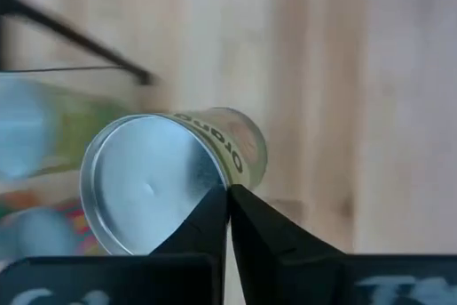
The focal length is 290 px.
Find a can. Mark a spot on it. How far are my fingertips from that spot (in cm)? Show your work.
Where the fingertips would meet: at (227, 198), depth ≈ 11.0 cm
Can: at (27, 123), depth ≈ 16.2 cm
Ahead = object depth − fingertip depth = 16.2 − 11.0 = 5.2 cm
Right of the fingertips ≈ -10.9 cm
Down from the fingertips ≈ -3.3 cm
Straight-line distance = √(ahead² + right² + down²) = √(5.2² + (-10.9)² + (-3.3)²) = 12.5 cm
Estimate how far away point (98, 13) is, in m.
0.308
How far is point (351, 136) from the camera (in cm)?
24.6
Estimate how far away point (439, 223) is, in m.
0.230
